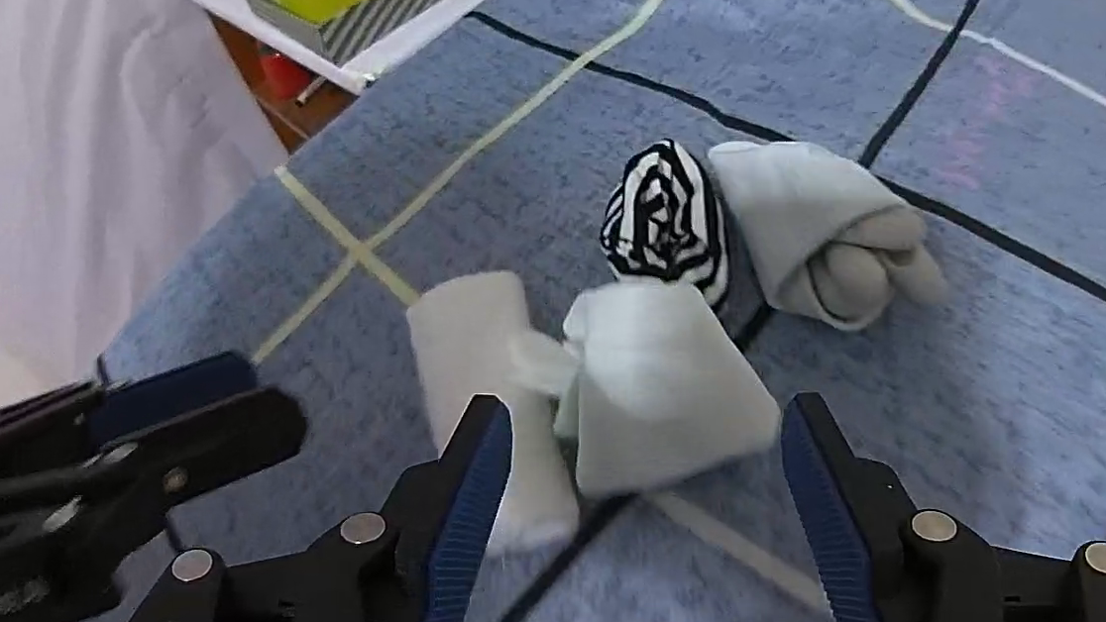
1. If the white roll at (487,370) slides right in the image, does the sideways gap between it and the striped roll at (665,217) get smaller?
yes
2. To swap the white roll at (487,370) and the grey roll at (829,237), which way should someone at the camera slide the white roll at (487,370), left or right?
right
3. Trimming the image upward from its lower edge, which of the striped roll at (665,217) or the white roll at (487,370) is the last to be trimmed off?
the striped roll
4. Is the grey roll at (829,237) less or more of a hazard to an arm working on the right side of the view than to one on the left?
more
